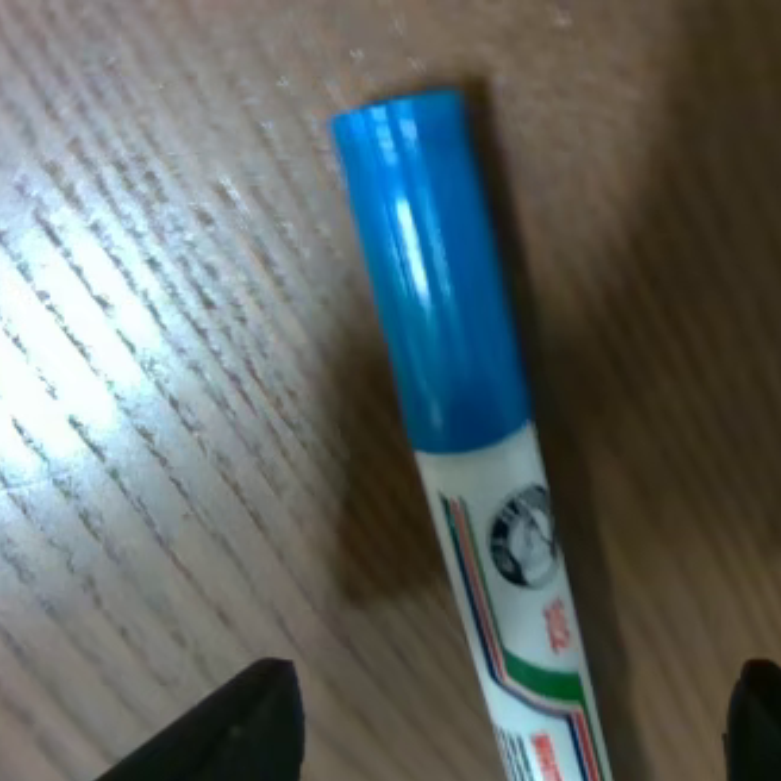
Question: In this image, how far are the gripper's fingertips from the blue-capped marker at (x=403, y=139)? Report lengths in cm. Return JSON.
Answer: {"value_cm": 6.6}

